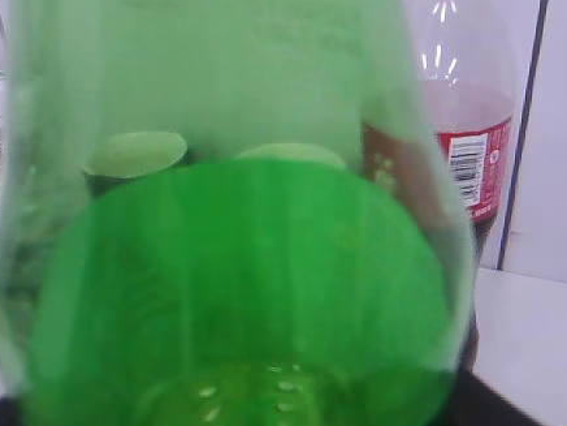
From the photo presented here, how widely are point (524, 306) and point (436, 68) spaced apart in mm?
202

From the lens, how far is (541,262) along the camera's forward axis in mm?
422

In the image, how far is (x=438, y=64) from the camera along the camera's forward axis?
259 mm

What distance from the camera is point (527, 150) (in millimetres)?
395

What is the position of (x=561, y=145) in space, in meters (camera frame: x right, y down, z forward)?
(0.162, -0.040, 0.385)

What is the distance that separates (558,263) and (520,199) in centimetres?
4.8

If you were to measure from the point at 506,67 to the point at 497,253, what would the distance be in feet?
0.411

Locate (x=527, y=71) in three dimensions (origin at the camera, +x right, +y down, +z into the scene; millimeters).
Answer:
(138, -80, 374)

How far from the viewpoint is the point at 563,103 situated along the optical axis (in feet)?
1.226

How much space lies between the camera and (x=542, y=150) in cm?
39.1

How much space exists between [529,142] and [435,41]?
0.536 feet

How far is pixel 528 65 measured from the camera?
0.372 m

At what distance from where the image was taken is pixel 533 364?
0.357m

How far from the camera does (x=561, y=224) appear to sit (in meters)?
0.407

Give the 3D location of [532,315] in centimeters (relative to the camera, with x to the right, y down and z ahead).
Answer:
(14.9, 6.2, 39.3)

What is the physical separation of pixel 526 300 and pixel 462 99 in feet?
0.631

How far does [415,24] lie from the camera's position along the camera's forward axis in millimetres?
259
